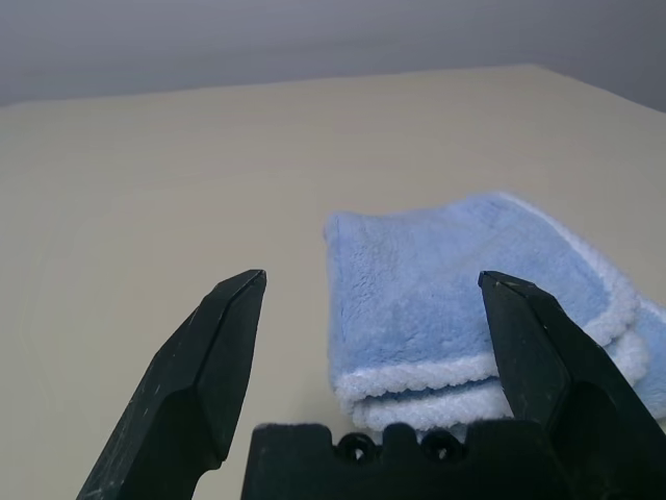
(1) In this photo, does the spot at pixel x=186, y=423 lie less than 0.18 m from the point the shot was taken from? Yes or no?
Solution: yes
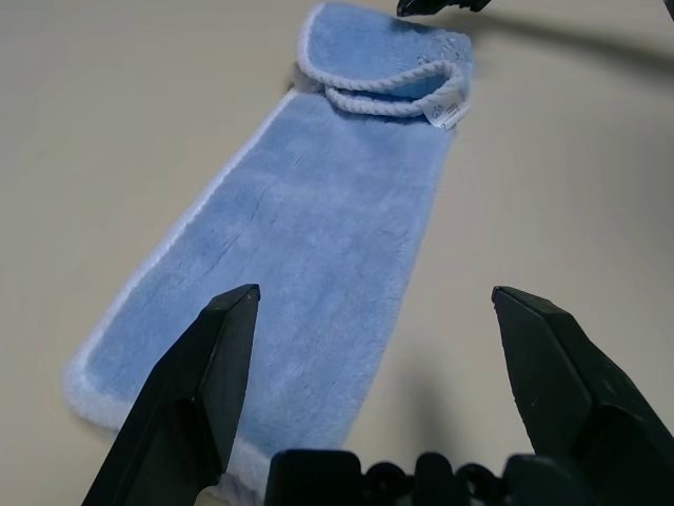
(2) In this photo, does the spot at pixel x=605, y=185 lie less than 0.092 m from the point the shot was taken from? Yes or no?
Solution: no
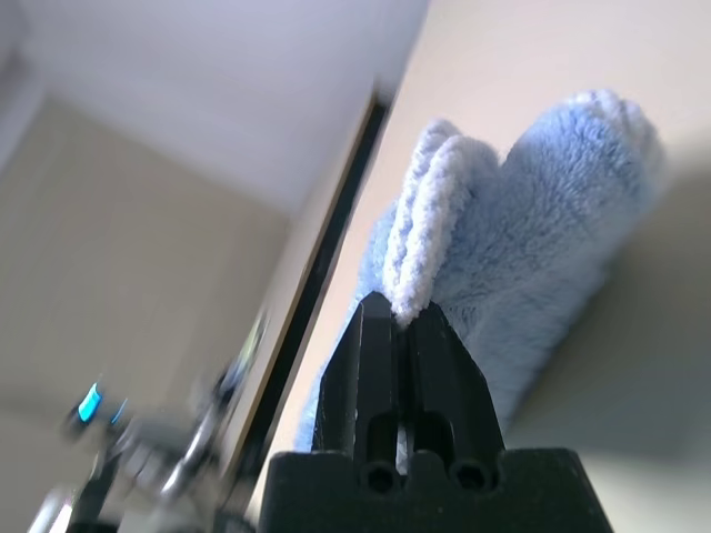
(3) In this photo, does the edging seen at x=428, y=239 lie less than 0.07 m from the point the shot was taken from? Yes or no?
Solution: no
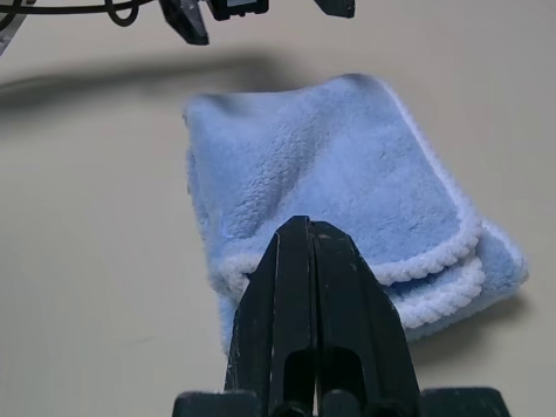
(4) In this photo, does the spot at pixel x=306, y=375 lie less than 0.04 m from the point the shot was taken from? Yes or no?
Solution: no
